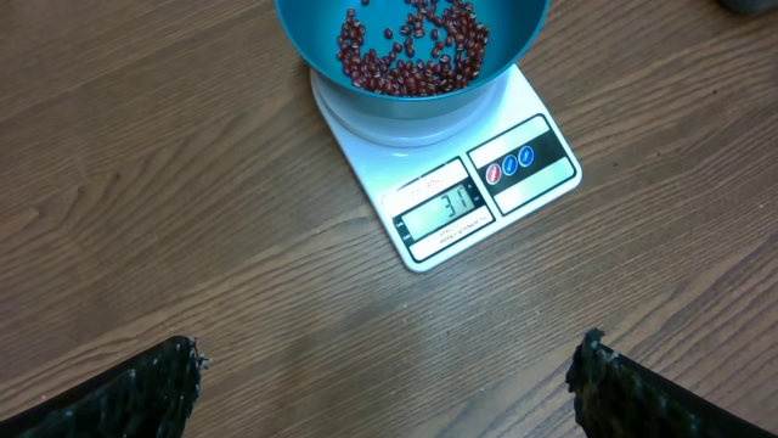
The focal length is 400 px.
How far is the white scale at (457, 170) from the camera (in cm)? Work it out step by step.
Actual size ≈ 15.1 cm
Opposite edges: (358, 177), (528, 83)
Size in the image = √((528 - 358)² + (177 - 83)²) = 194 px
Distance = focal length × actual size / size in the image = 400 × 15.1 / 194 = 31.1 cm
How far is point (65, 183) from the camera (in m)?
0.323
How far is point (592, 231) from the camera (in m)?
0.303
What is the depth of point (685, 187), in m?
0.309
